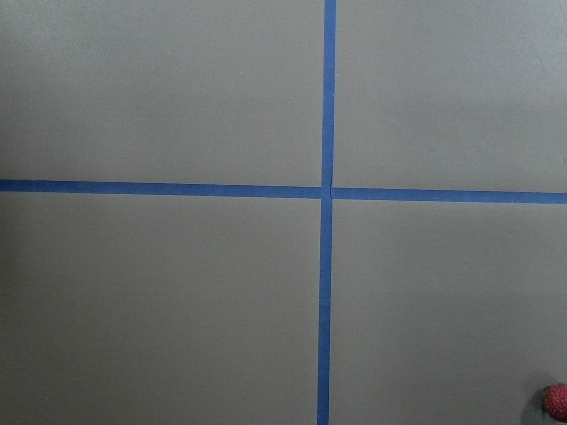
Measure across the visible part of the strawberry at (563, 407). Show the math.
Real span ≈ 3.0 cm
Edge pixels: (560, 383), (566, 422)
Span in pixels = √((566 - 560)² + (422 - 383)²) = 39 px
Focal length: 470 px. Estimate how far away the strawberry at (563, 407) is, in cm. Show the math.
Depth = focal length × real span / span in pixels = 470 × 3.0 / 39 = 36.2 cm
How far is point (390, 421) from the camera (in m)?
0.395
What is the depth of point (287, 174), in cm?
39.3
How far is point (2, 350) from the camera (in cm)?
38.2
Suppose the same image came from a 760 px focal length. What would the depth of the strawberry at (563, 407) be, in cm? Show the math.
Depth = focal length × real span / span in pixels = 760 × 3.0 / 39 = 58.5 cm
